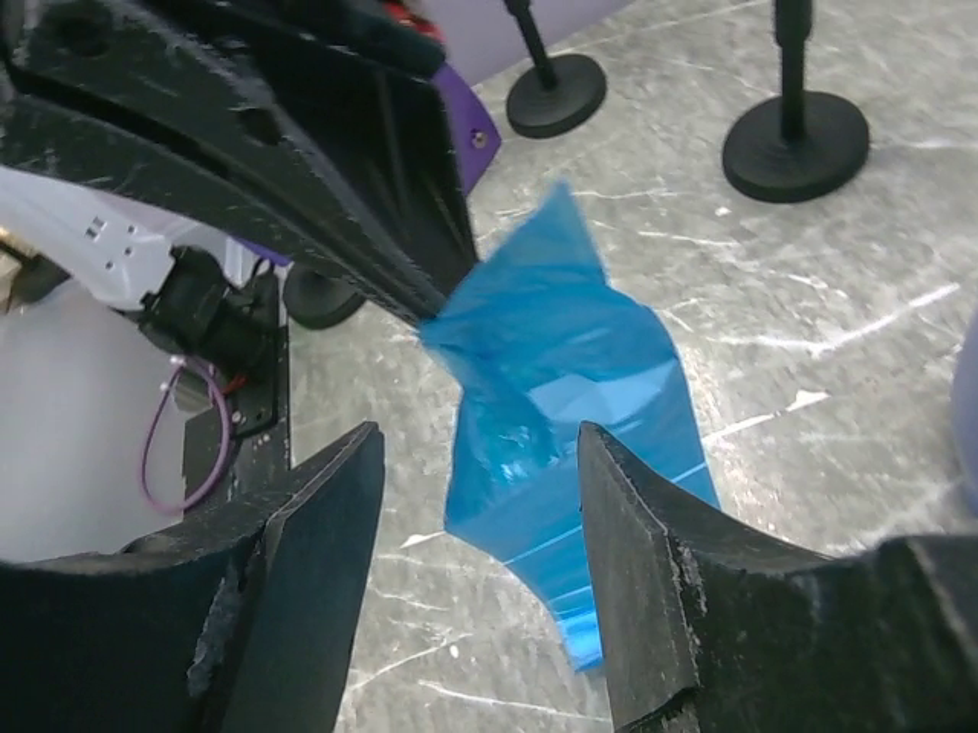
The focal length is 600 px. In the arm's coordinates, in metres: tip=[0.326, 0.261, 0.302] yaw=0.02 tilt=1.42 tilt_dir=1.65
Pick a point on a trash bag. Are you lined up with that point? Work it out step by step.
Trash bag: pixel (547, 350)
Where the gripper would land if lowered vertically: (521, 478)
Gap right in the picture ≈ 0.016 m
Gap up in the picture ≈ 0.025 m
Picture right, in the arm's axes = (cos(yaw), sin(yaw)) = (cos(0.02), sin(0.02)) = (1.000, 0.020)
Picture up, in the arm's axes = (-sin(yaw), cos(yaw)) = (-0.020, 1.000)
Move = gap right × picture right + gap up × picture up = 0.016 × (1.000, 0.020) + 0.025 × (-0.020, 1.000) = (0.015, 0.025) m
Goal = tip + move = (0.326, 0.261) + (0.015, 0.025) = (0.341, 0.286) m
Distance to move = √(0.015² + 0.025²) = 0.029 m
Lined up (within 0.02 m)? 0.029 ≥ 0.02, so no
